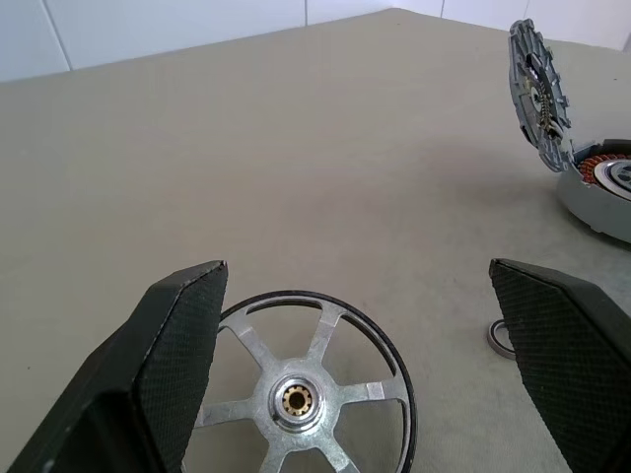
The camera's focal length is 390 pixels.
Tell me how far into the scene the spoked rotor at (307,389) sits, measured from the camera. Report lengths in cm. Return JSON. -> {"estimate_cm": 9.9}
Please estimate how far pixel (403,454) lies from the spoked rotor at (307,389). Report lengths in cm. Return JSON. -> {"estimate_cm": 2.9}
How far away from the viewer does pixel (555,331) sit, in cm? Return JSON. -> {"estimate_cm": 7.2}
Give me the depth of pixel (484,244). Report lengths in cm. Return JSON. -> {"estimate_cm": 18.7}
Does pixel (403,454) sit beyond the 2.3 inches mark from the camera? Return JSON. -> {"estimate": true}
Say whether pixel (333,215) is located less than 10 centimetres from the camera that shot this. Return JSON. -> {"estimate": false}
